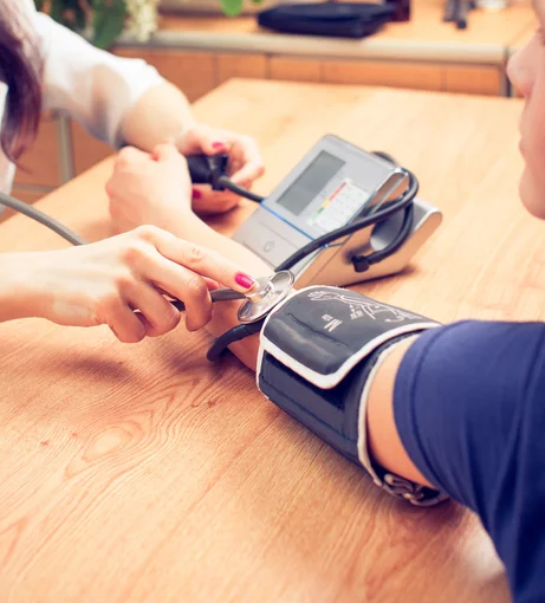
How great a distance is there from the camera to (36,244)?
3.40 feet

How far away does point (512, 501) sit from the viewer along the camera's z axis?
0.49 metres

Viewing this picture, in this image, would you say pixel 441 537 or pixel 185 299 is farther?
pixel 185 299

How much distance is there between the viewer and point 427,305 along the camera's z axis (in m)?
0.87

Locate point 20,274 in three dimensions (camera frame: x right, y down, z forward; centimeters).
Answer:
(-24, -3, 81)

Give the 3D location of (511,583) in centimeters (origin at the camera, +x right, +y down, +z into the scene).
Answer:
(14, 16, 48)

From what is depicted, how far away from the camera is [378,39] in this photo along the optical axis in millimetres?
1728

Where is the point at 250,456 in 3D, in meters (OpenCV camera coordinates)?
(-0.02, 0.13, 0.68)

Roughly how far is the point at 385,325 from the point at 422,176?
0.55 m

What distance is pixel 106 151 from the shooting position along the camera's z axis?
2028 millimetres

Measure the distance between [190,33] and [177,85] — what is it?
13cm

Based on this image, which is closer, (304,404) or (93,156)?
(304,404)

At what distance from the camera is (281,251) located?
92cm

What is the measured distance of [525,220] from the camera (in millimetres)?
1025

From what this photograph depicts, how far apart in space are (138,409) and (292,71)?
4.10 feet

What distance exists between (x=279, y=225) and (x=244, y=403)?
281 millimetres

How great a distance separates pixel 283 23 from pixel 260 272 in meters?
1.10

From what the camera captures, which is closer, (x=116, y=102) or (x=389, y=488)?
(x=389, y=488)

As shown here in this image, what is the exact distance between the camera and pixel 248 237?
976 mm

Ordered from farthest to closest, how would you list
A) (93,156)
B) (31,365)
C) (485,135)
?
1. (93,156)
2. (485,135)
3. (31,365)

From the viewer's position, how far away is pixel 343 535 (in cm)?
60

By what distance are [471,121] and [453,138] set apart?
83mm

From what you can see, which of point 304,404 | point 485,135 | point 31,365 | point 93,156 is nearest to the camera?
point 304,404
